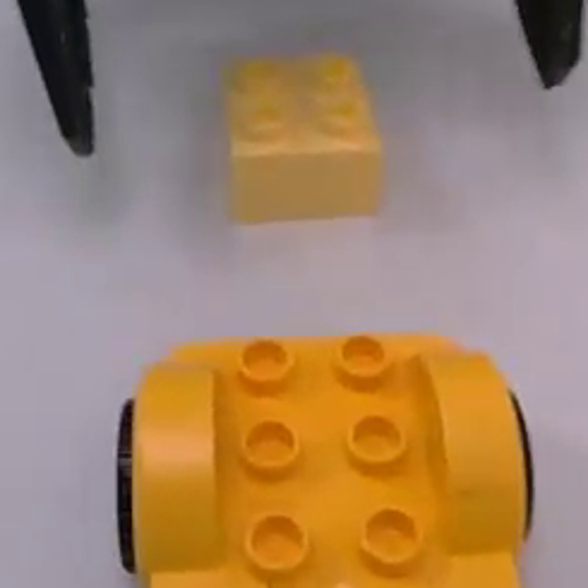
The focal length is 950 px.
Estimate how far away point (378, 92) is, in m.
0.243
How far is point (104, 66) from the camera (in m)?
0.248
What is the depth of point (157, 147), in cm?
22.5
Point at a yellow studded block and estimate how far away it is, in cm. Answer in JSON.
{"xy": [308, 162], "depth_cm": 19.7}
